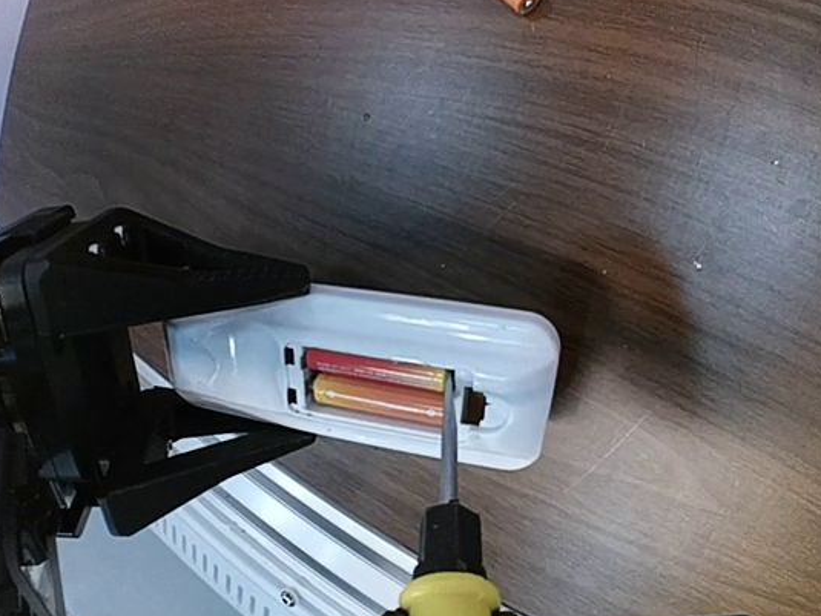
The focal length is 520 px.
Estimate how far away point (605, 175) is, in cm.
15.6
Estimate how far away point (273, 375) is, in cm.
15.3
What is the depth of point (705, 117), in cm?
13.7
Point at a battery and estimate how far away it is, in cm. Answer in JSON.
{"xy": [378, 369], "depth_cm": 14.7}
